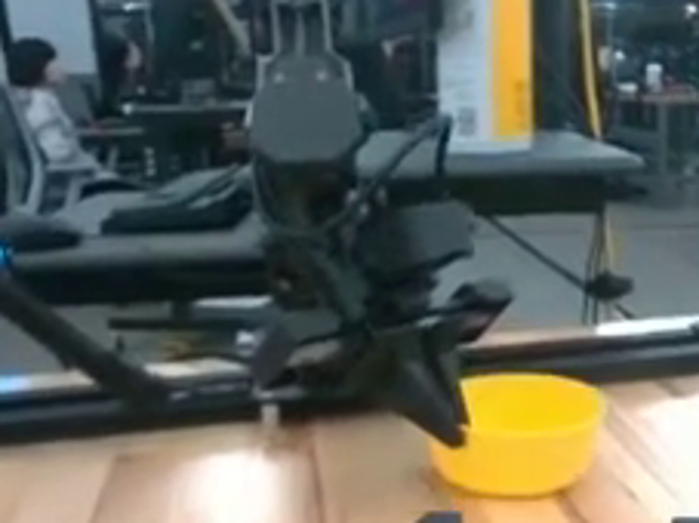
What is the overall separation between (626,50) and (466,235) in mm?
4968

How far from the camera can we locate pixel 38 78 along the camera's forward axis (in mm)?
4743

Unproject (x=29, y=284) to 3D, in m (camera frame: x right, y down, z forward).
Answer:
(-0.355, 0.030, 1.192)

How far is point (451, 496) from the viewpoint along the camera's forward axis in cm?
61.2

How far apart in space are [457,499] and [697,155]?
5.08 meters

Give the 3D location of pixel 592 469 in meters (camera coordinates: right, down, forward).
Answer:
(0.162, 0.137, 0.637)

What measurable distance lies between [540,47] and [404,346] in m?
0.96

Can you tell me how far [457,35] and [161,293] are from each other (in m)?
0.45

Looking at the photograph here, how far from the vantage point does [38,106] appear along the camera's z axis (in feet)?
15.07

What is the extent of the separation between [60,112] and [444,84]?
11.893 feet

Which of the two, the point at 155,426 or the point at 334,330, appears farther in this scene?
the point at 155,426

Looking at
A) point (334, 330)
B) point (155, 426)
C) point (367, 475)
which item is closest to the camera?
point (334, 330)

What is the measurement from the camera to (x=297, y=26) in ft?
2.46

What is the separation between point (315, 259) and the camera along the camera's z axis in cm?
61.5

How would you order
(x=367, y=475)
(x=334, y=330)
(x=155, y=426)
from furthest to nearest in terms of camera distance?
(x=155, y=426), (x=367, y=475), (x=334, y=330)

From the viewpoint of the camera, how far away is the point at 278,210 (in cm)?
61.3

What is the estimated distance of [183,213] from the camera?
1.28 m

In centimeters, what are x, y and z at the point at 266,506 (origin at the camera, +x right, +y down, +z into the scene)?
(-5.0, 15.3, 62.1)

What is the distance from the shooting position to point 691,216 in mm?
5410

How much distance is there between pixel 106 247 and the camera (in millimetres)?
1222

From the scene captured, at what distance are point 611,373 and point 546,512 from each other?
26.5 cm
